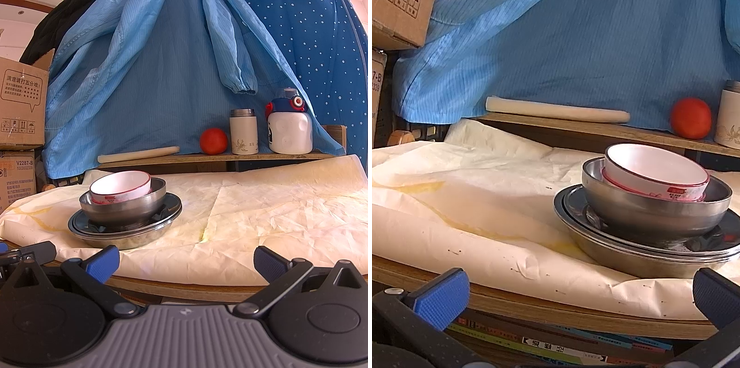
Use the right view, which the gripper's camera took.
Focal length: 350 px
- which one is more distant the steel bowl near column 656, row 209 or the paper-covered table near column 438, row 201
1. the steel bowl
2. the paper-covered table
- 2. the paper-covered table
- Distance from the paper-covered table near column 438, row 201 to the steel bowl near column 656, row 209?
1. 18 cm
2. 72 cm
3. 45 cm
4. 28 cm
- 1. 18 cm
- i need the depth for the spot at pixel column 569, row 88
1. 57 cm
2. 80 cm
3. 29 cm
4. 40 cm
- 1. 57 cm
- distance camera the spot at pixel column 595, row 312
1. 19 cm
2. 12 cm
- 1. 19 cm
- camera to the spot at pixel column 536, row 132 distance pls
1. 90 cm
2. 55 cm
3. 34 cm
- 2. 55 cm
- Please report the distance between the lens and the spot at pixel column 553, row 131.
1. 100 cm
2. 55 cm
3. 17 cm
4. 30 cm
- 2. 55 cm
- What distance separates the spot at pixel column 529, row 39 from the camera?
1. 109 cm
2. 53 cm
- 2. 53 cm
